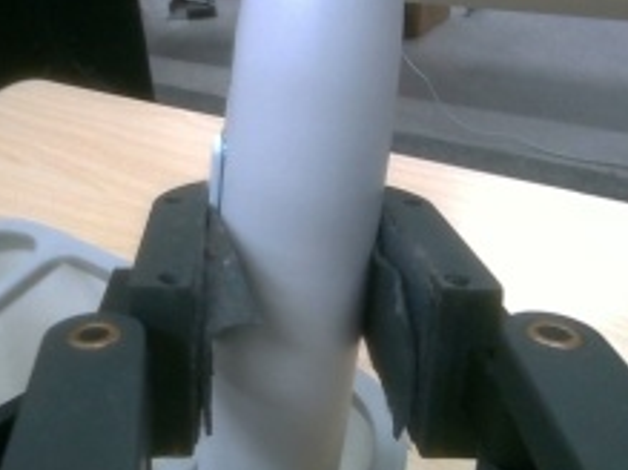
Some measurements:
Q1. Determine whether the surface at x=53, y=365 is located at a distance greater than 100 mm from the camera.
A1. No.

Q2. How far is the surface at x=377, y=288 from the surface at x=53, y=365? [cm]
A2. Roughly 4.8 cm.

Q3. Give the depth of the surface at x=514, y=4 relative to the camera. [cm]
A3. Roughly 139.6 cm.

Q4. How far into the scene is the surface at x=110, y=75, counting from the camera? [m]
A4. Roughly 1.181 m.

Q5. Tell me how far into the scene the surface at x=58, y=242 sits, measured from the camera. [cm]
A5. Roughly 17.7 cm.

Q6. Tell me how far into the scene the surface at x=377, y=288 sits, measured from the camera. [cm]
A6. Roughly 9.4 cm.

